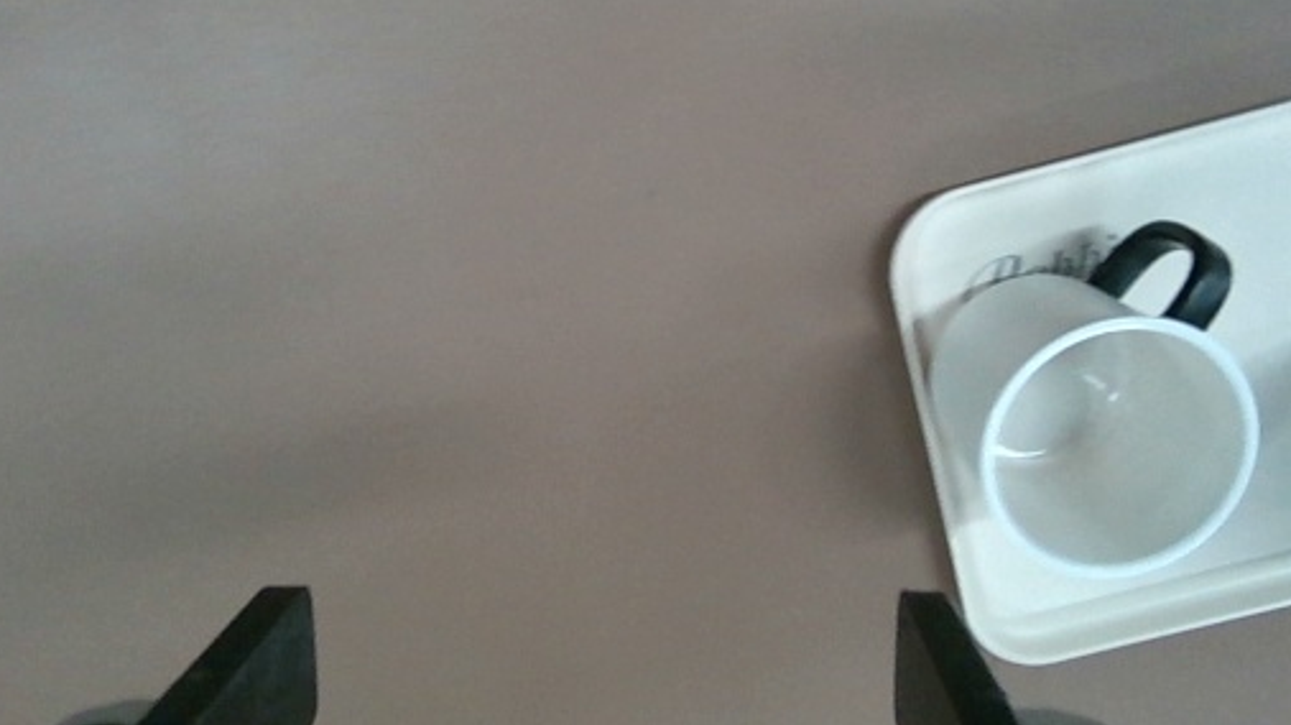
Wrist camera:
A gripper closing on the cup needs an opening of about 93 mm.
The image puts the cup at a depth of 421 mm.
